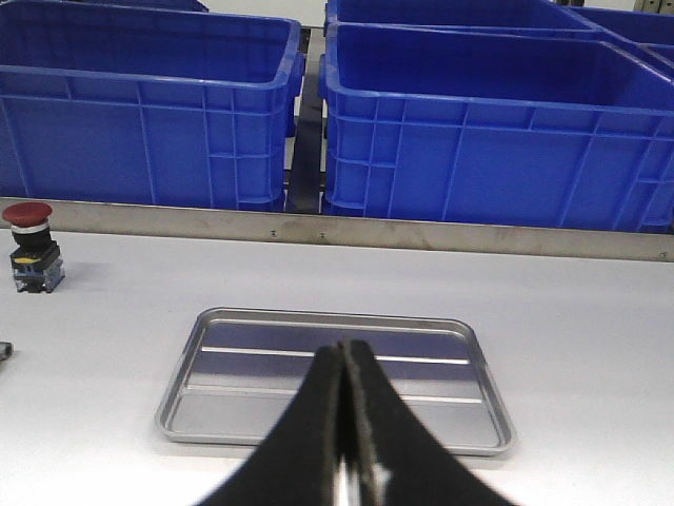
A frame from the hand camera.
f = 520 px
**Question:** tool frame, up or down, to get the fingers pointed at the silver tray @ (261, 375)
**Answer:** In the tool frame, the vertical direction toward the silver tray @ (261, 375) is down.

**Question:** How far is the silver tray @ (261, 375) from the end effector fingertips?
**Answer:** Straight-line range from the fingertips to the silver tray @ (261, 375): 29cm.

